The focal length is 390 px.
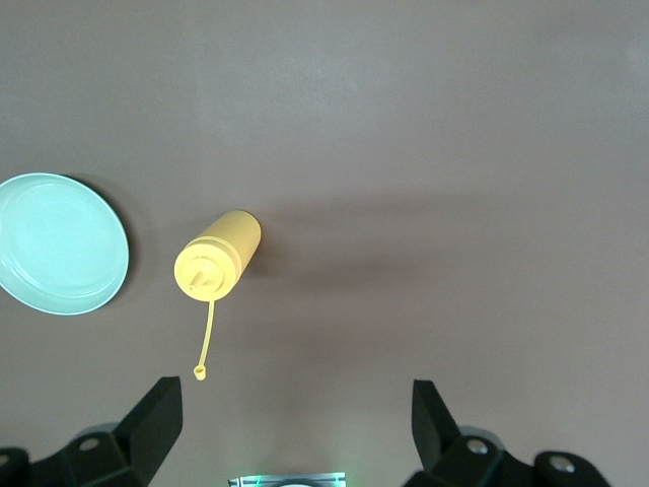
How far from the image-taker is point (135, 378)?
610 mm

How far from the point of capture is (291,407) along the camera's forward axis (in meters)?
0.626

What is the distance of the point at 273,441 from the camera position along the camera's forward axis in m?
0.644

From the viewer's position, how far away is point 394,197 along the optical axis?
53.3cm

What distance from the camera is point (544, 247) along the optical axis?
0.555 meters

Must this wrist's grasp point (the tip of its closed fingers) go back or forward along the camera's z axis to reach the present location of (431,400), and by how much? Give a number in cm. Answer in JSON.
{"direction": "back", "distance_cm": 3.5}

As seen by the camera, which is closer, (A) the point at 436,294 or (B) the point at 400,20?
(B) the point at 400,20

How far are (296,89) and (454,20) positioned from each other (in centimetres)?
21.0

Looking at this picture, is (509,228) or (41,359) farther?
(41,359)

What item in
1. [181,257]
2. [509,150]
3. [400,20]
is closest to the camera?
[181,257]

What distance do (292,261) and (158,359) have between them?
0.264m

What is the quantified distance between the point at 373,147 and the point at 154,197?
0.303 meters

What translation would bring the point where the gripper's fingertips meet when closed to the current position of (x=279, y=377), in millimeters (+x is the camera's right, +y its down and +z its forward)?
(-63, 147, 447)

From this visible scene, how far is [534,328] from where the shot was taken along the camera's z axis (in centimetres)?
59.0

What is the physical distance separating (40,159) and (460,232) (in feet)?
1.897

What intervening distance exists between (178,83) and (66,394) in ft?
1.674

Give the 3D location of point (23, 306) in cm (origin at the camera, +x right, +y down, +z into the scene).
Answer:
(-44.9, 9.1, 57.5)

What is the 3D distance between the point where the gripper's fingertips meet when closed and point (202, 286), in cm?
24.5

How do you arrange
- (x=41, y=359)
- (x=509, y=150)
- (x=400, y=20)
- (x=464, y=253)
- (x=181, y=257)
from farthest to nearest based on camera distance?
(x=41, y=359) → (x=464, y=253) → (x=509, y=150) → (x=400, y=20) → (x=181, y=257)

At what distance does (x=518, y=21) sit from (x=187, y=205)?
0.483 meters

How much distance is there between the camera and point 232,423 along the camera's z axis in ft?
2.081

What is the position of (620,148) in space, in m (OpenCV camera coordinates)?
(0.390, -0.129, 0.518)

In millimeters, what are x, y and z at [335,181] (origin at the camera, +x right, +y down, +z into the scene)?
(11, -86, 527)

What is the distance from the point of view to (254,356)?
1.969ft

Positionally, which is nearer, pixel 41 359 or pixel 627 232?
pixel 627 232

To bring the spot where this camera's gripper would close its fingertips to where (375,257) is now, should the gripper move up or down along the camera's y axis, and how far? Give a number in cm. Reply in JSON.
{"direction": "up", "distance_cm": 4.3}

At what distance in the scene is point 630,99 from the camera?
501mm
